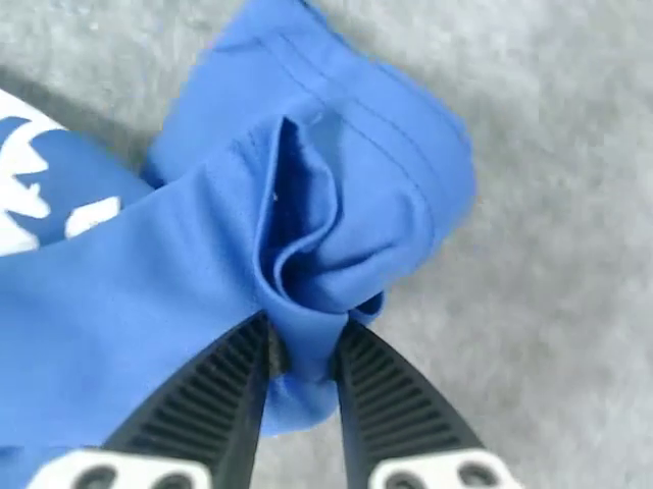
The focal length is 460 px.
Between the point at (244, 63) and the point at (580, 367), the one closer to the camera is the point at (244, 63).
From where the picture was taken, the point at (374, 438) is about 8.7 cm away.
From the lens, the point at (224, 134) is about 15.4 cm away.
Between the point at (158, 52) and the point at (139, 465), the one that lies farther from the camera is the point at (158, 52).
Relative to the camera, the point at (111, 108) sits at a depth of 16.8 cm.
